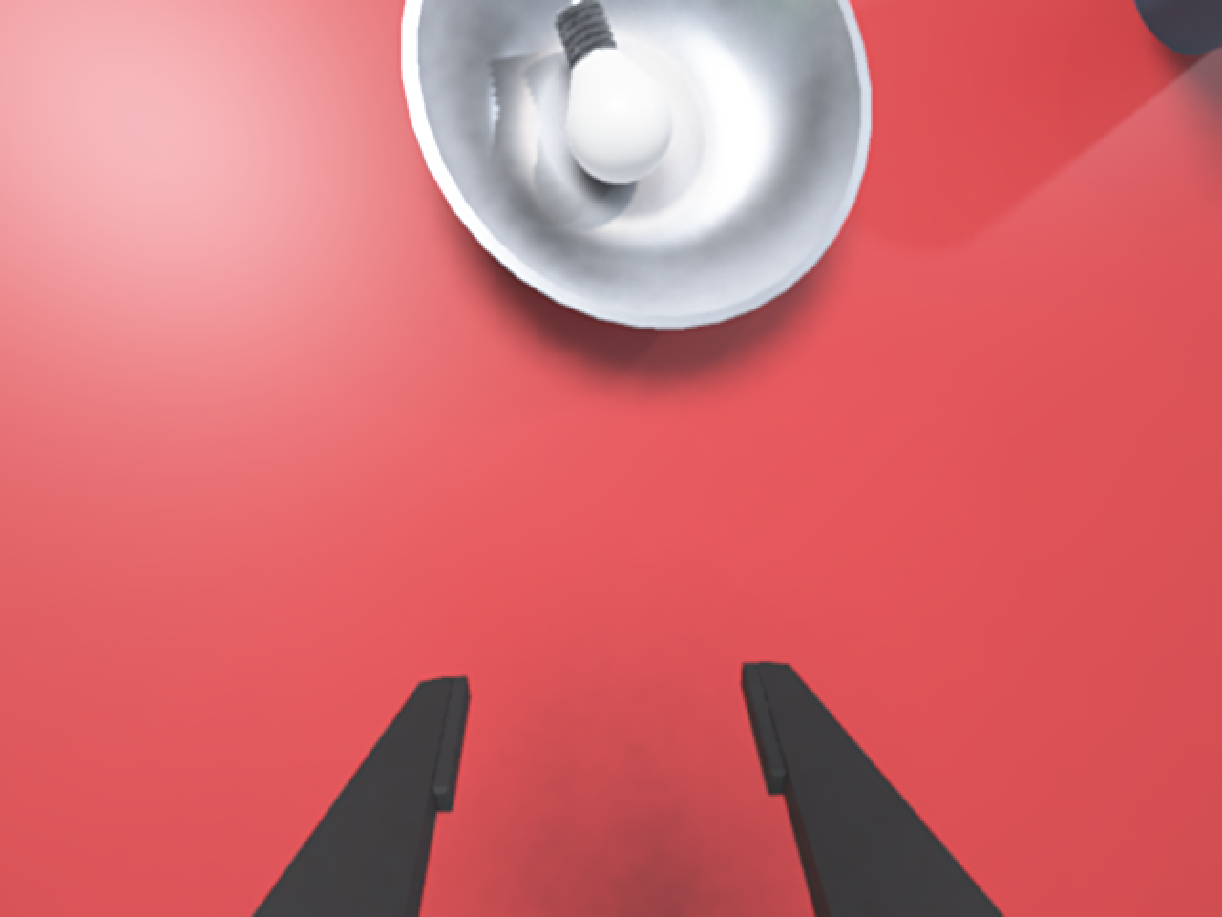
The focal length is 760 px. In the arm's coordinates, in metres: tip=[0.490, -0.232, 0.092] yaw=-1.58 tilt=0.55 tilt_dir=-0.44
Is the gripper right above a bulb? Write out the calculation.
Bulb: at (610, 100)
Going straight down, the gripper lands at: (492, 553)
Offset right in the picture ≈ 0.031 m
Offset up in the picture ≈ 0.114 m
Picture right, in the arm's axes = (cos(yaw), sin(yaw)) = (cos(-1.58), sin(-1.58)) = (-0.009, -1.000)
Picture up, in the arm's axes = (-sin(yaw), cos(yaw)) = (1.000, -0.009)
Move = offset right × picture right + offset up × picture up = 0.031 × (-0.009, -1.000) + 0.114 × (1.000, -0.009) = (0.114, -0.032) m
Target = tip + move = (0.490, -0.232) + (0.114, -0.032) = (0.604, -0.264) m
Distance to move = √(0.114² + (-0.032)²) = 0.118 m
Lined up (within 0.02 m)? 0.118 ≥ 0.02, so no
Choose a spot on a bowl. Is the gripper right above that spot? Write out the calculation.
Bowl: at (718, 176)
Going straight down, the gripper lands at: (492, 553)
Offset right in the picture ≈ 0.072 m
Offset up in the picture ≈ 0.108 m
Picture right, in the arm's axes = (cos(yaw), sin(yaw)) = (cos(-1.58), sin(-1.58)) = (-0.009, -1.000)
Picture up, in the arm's axes = (-sin(yaw), cos(yaw)) = (1.000, -0.009)
Move = offset right × picture right + offset up × picture up = 0.072 × (-0.009, -1.000) + 0.108 × (1.000, -0.009) = (0.107, -0.073) m
Target = tip + move = (0.490, -0.232) + (0.107, -0.073) = (0.597, -0.305) m
Distance to move = √(0.107² + (-0.073)²) = 0.130 m
Lined up (within 0.02 m)? 0.130 ≥ 0.02, so no
